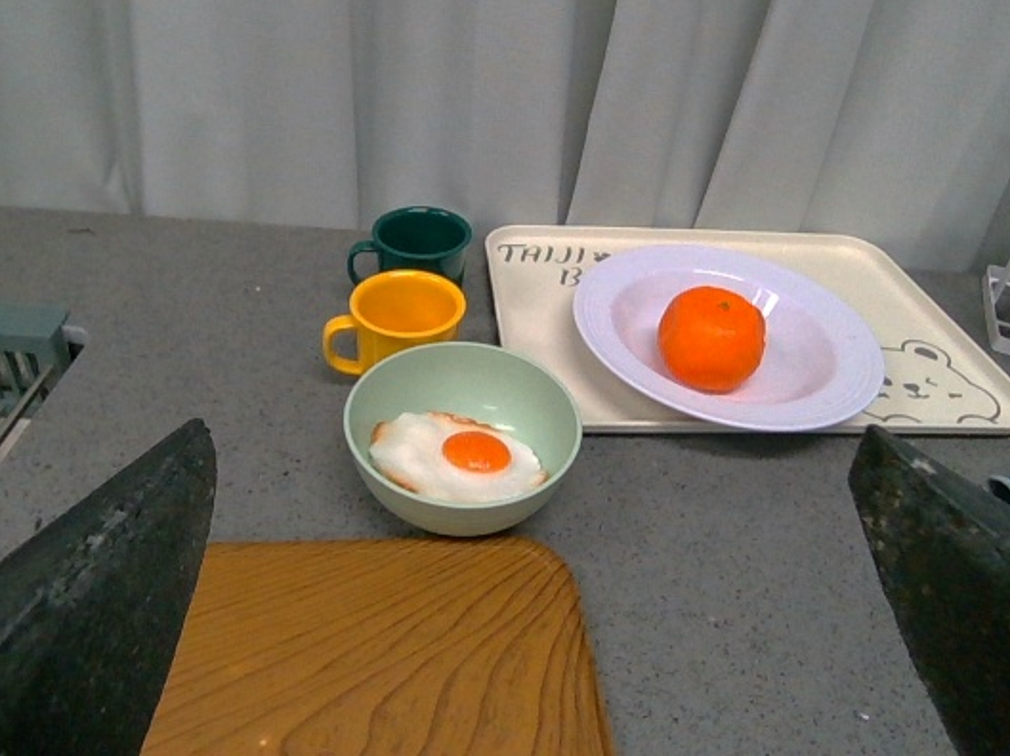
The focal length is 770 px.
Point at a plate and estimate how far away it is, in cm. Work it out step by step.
Pixel: (816, 378)
Endpoints: (576, 296), (881, 379)
Apparent size = sqrt((881 - 576)^2 + (379 - 296)^2) = 316 px
Real size: about 22.3 cm
Distance from the camera = focal length * real size / apparent size = 770 * 22.3 / 316 = 54.3 cm
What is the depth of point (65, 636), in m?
0.067
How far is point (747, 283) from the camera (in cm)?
63.9
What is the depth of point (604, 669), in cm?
36.4
